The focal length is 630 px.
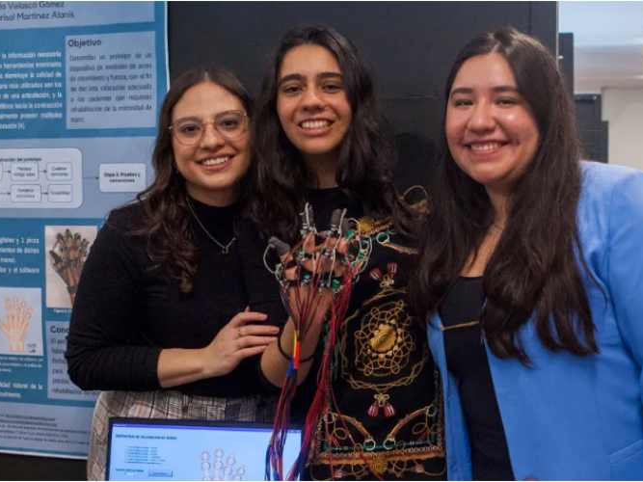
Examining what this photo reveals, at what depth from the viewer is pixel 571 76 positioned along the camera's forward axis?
1.85m

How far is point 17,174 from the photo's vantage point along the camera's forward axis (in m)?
1.99

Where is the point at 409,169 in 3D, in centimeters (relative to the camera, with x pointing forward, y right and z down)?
(179, 25, -20)

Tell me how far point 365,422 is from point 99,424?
0.71 m

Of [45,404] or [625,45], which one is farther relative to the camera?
[625,45]

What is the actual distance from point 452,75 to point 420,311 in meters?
0.51

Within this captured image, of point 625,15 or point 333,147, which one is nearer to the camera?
point 333,147

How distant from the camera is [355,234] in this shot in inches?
54.9

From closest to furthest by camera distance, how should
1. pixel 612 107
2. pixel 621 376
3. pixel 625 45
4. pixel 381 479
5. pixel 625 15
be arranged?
pixel 621 376
pixel 381 479
pixel 625 15
pixel 625 45
pixel 612 107

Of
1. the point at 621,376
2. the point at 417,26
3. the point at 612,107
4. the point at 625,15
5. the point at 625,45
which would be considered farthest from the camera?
the point at 612,107

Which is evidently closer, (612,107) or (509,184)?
(509,184)

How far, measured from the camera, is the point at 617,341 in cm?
117

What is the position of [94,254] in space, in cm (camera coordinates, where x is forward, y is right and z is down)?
(154, -55, 3)

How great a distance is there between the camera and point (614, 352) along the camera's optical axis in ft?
3.85

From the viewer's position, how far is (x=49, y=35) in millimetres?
1938

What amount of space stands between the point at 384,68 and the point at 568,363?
97 cm

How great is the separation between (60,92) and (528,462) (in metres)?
1.66

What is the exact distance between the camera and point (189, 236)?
1572 millimetres

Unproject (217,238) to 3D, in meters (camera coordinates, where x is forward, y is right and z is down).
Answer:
(1.59, -0.26, -0.01)

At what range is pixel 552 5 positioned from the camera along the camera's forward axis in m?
1.70

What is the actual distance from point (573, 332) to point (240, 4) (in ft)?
4.26

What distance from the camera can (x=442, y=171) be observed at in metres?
1.43

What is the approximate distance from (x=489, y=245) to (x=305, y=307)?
1.49 ft
